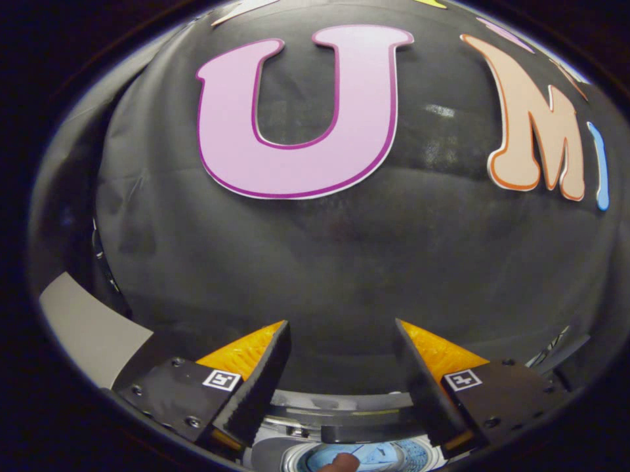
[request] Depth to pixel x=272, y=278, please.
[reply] 26.4 centimetres
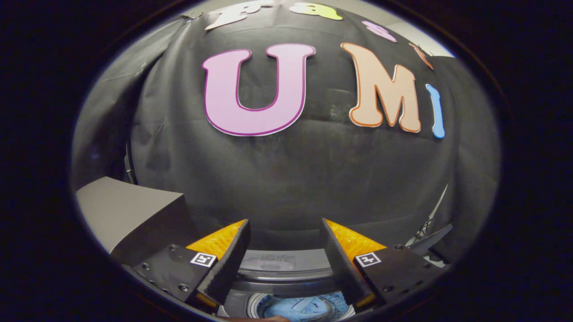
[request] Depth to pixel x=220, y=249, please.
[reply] 8.4 centimetres
